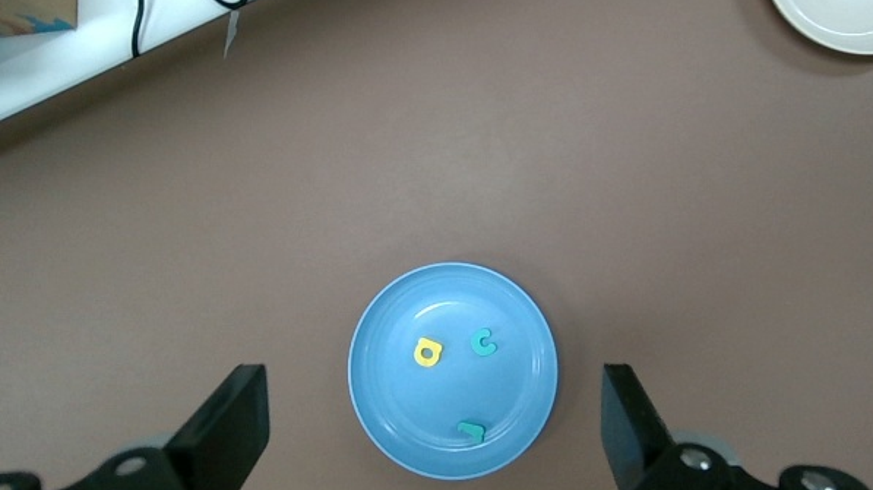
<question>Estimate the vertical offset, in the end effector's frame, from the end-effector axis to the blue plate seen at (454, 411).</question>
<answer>21.0 cm down</answer>
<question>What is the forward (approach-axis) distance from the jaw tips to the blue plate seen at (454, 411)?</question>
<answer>36.0 cm</answer>
